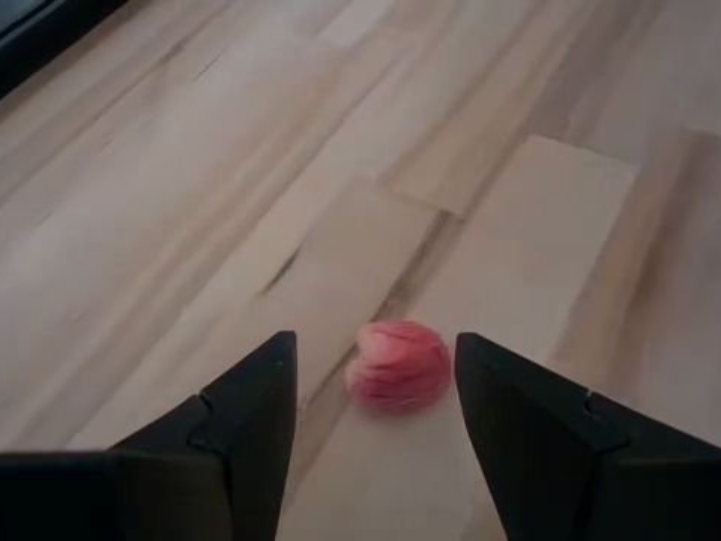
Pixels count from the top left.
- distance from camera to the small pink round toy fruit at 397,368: 13 cm
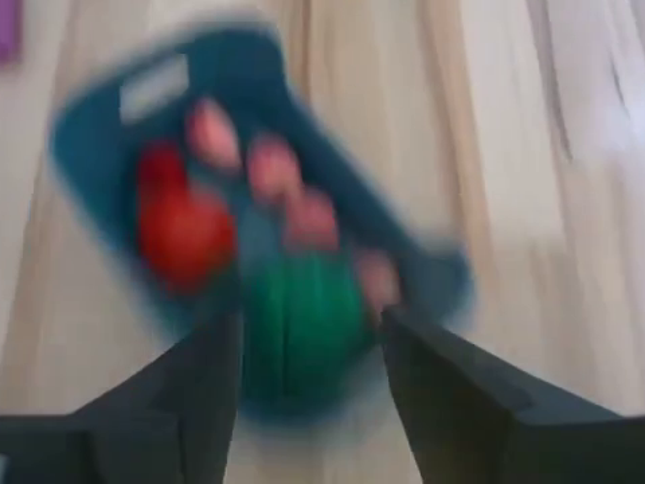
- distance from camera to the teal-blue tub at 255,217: 19 cm
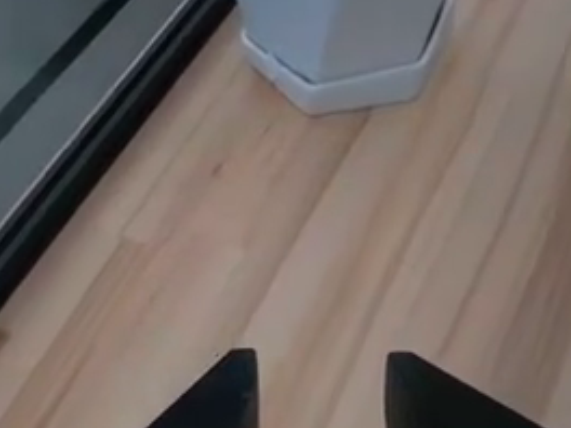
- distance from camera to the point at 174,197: 41 cm
